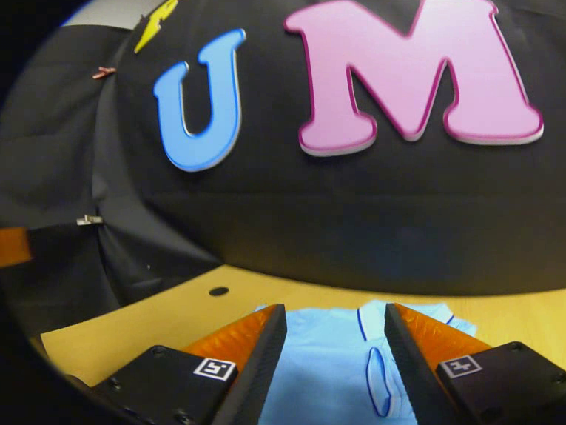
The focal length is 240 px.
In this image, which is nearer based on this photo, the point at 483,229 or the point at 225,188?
the point at 483,229

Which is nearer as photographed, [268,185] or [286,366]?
[286,366]

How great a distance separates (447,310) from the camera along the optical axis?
319 mm

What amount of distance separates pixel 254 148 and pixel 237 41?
24.9cm

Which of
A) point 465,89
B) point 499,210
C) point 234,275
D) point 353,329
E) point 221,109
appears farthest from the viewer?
point 234,275

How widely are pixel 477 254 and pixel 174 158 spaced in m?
0.66

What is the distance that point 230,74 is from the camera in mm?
363

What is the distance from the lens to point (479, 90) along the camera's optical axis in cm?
18.9

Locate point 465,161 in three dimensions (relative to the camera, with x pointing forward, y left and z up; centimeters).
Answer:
(23.8, -23.8, 7.6)

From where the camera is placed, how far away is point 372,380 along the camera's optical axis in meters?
0.22

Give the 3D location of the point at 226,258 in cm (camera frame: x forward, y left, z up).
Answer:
(68.1, 17.3, -15.4)

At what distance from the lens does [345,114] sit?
0.966 feet

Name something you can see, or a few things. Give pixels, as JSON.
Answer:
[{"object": "yellow wooden table", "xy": [524, 317]}]

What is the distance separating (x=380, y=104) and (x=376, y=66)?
0.219 ft

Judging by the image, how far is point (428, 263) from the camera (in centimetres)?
34.2

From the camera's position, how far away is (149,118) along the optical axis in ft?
1.77

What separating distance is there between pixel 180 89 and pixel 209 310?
0.55 meters

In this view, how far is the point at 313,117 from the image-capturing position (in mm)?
321
